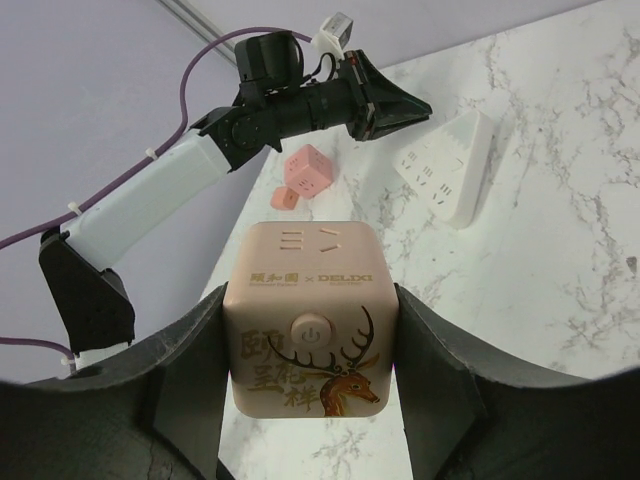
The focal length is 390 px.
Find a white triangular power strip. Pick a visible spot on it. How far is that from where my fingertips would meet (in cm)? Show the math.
Where the fingertips would meet: pixel (313, 295), depth ≈ 14.9 cm
White triangular power strip: pixel (443, 164), depth ≈ 45.7 cm
Ahead = object depth - fingertip depth = 45.7 - 14.9 = 30.8 cm
Right of the fingertips ≈ 14.9 cm
Down from the fingertips ≈ -11.0 cm
Total distance = √(ahead² + right² + down²) = √(30.8² + 14.9² + (-11.0)²) = 35.9 cm
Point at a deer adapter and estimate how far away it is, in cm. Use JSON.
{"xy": [310, 305], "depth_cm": 11.7}
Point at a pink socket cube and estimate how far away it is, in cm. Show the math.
Location: (307, 167)
Edge pixels: (289, 158), (326, 186)
Size in pixels = √((326 - 289)² + (186 - 158)²) = 46 px
Real size ≈ 8.2 cm
Depth = focal length × real size / size in pixels = 390 × 8.2 / 46 = 69.5 cm
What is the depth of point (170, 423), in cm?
7.6
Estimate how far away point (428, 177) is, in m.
0.471
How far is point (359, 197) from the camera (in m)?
0.601
